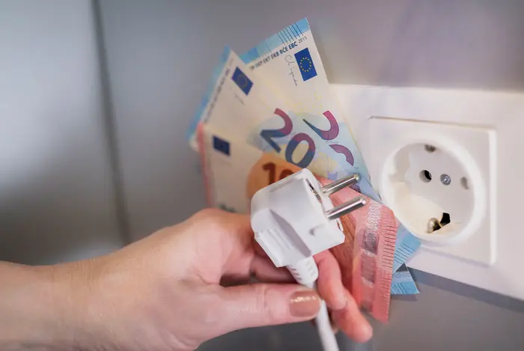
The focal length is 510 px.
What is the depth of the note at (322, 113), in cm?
25.0
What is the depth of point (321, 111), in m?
0.247
